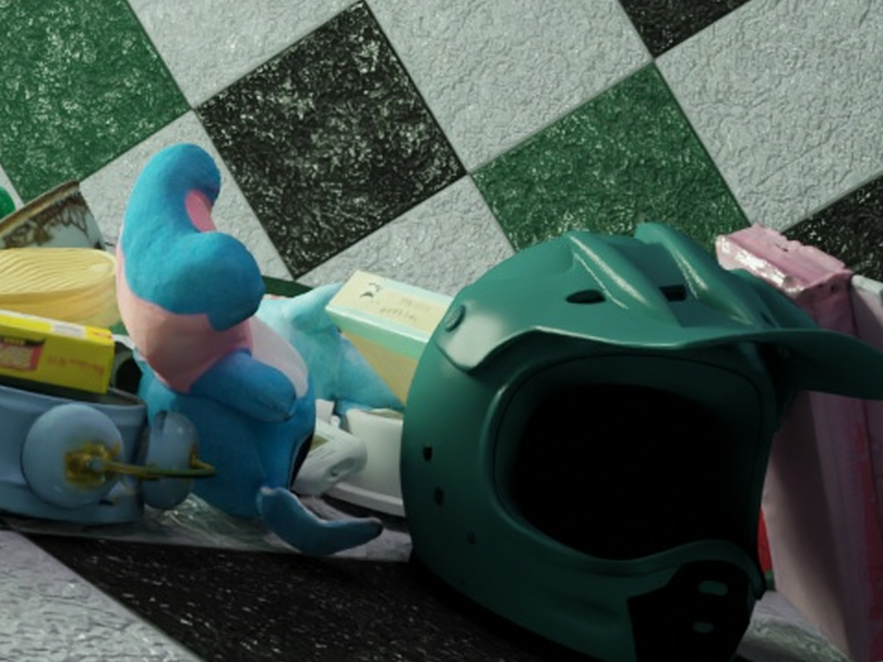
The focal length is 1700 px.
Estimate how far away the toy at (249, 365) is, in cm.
86.4
